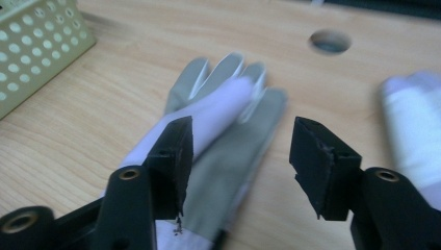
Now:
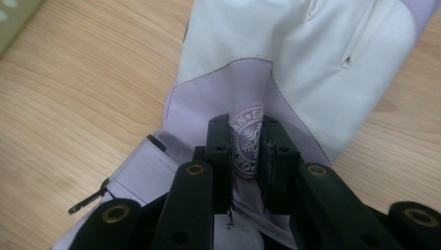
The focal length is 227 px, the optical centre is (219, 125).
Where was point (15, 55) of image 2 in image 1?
[15, 117]
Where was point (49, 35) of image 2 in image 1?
[49, 103]
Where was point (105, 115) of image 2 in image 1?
[82, 163]
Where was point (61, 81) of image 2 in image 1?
[50, 137]
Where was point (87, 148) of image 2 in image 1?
[59, 192]
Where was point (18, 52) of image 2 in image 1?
[18, 115]
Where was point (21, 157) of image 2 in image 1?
out of view
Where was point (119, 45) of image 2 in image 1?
[104, 109]
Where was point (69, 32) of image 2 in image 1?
[66, 100]
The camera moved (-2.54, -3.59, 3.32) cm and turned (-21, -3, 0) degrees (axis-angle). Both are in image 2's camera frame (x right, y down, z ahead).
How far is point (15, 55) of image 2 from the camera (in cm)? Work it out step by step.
Match in image 1: (15, 117)
Lens distortion: small
Corrected for the turn = (15, 117) rotated by (21, 3, 0) degrees = (20, 31)
Shift in y = 31 − 55 = -24 px
Pixels from centre = 31 − 125 = -94 px
Depth = (focal length × move down − pixels from centre × move ahead) / shift = (227 × (-3.59) − (-94) × 3.32) / (-24) = (-814.93 − (-312.08)) / (-24) = -502.85 / (-24) = 21.0 cm
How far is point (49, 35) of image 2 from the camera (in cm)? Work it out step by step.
Match in image 1: (49, 103)
Lens distortion: small
Corrected for the turn = (49, 103) rotated by (21, 3, 0) degrees = (50, 14)
Shift in y = 14 − 35 = -21 px
Pixels from centre = 14 − 125 = -111 px
Depth = (focal length × move down − pixels from centre × move ahead) / shift = (227 × (-3.59) − (-111) × 3.32) / (-21) = (-814.93 − (-368.52)) / (-21) = -446.41 / (-21) = 21.3 cm
